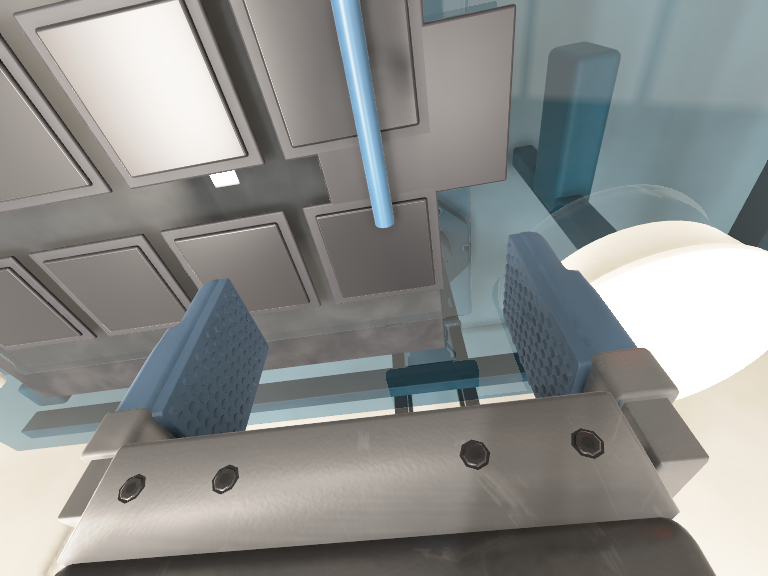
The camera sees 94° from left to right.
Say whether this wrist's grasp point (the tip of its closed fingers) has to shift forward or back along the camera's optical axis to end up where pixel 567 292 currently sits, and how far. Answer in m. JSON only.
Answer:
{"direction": "back", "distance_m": 0.041}

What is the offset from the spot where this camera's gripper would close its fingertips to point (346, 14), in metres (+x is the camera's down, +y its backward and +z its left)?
(-0.154, -0.064, 0.017)

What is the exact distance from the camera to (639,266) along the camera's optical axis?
0.949 ft

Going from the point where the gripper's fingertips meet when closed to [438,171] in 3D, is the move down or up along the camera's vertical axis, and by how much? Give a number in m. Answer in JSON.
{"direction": "up", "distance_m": 0.092}

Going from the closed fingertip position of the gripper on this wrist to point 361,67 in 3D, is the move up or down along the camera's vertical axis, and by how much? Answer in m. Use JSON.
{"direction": "up", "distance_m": 0.135}

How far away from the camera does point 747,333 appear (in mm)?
347

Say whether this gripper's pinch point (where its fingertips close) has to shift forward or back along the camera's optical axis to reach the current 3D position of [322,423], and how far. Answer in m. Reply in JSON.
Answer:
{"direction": "back", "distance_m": 0.064}

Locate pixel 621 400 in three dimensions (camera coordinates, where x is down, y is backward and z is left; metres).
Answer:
(0.021, -0.067, -0.045)

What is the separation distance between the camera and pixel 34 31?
209 mm

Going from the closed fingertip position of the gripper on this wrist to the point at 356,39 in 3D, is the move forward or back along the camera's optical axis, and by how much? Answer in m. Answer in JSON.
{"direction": "forward", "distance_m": 0.072}

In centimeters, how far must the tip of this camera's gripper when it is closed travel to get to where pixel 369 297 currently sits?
22.2

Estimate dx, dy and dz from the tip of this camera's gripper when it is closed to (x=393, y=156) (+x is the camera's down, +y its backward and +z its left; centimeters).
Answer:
(-10.0, -13.1, -1.1)

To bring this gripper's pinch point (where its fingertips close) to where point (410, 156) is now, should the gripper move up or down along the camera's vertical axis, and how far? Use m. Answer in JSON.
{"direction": "up", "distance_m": 0.101}

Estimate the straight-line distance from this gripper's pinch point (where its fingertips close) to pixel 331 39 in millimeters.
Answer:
175

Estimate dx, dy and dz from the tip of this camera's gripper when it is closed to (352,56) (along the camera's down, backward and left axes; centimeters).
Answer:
(-13.9, -7.6, 1.5)

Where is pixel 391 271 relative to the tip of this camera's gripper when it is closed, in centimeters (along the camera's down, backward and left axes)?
(-1.9, -19.7, -1.1)

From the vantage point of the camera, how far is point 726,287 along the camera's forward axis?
0.307 meters

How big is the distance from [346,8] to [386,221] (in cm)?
13.4
